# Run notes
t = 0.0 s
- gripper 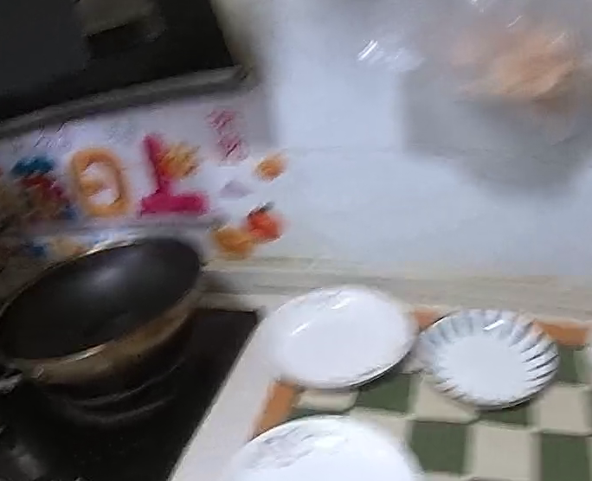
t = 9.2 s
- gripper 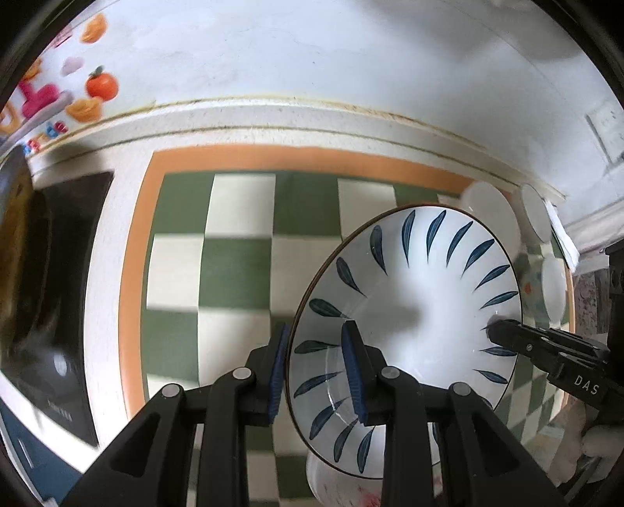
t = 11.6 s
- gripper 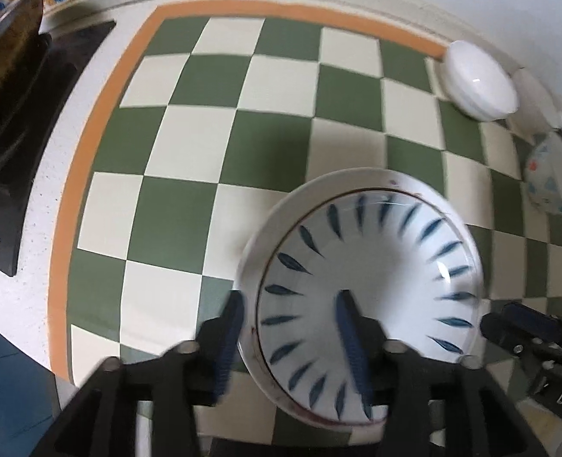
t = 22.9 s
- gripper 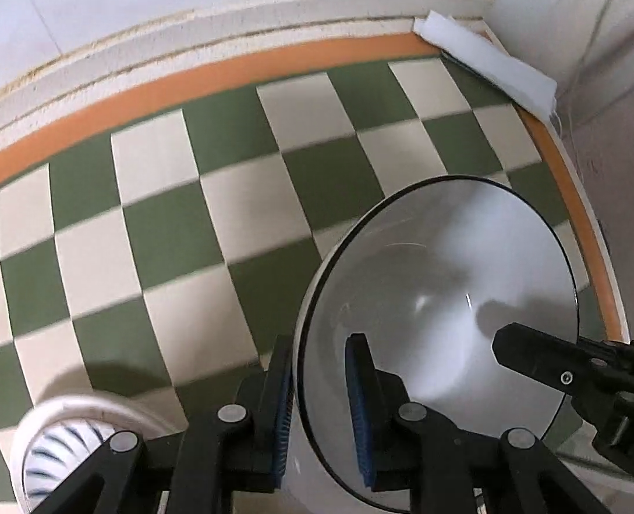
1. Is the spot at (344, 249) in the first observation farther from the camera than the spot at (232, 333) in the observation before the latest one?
Yes.
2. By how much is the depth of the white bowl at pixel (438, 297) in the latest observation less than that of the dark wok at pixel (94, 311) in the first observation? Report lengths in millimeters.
597
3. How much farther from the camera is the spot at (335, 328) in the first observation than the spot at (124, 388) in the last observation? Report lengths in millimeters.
500
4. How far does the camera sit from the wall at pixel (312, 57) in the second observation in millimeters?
191
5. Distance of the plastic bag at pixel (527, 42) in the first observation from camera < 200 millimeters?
No.
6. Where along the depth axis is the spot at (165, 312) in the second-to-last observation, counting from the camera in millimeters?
207
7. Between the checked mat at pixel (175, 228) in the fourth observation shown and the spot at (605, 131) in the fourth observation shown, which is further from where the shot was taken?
spot at (605, 131) in the fourth observation shown
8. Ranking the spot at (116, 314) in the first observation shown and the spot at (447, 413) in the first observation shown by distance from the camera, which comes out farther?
spot at (116, 314) in the first observation shown
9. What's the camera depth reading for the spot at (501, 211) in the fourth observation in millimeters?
119
